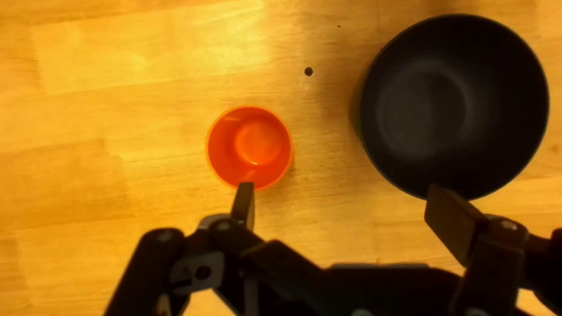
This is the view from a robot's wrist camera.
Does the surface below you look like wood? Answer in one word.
Yes
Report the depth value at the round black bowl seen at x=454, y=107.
355 millimeters
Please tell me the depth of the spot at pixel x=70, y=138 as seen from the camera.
384 millimeters
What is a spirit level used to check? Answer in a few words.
Whether a surface is level
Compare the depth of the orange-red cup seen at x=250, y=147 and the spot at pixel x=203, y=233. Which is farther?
The orange-red cup seen at x=250, y=147
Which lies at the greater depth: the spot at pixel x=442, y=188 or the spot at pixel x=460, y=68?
The spot at pixel x=460, y=68
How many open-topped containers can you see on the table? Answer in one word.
Two
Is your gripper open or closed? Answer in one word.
Open
